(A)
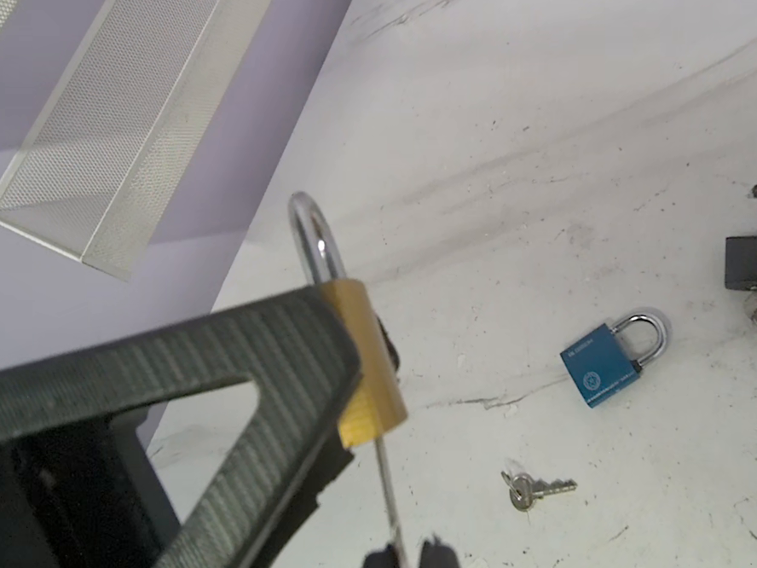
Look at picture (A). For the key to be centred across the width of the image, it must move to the left.
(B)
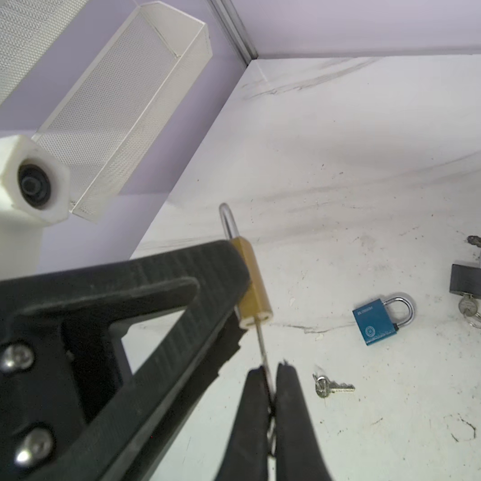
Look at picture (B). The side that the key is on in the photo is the right.
